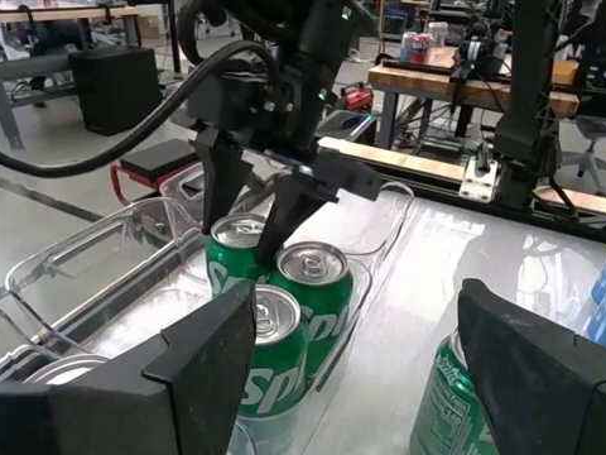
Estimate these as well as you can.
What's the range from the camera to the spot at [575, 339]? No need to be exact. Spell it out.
Seven centimetres
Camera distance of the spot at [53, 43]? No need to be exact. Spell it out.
Three hundred forty-seven centimetres
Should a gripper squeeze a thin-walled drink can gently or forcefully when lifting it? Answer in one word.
Gently
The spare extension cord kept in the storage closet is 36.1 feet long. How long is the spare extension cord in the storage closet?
The spare extension cord is 36.1 feet long.
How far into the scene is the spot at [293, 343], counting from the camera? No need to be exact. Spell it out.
Twenty-five centimetres
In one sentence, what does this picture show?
A black robot arm reaches toward drink cans in a clear container on a work surface, seen from between the dark fingers of another gripper in a workshop-like room.
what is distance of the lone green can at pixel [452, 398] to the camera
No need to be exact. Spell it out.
Twenty-four centimetres
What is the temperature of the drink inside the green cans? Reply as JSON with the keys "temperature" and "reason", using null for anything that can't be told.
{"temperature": null, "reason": "A photo can't show how warm or cold the drink is."}
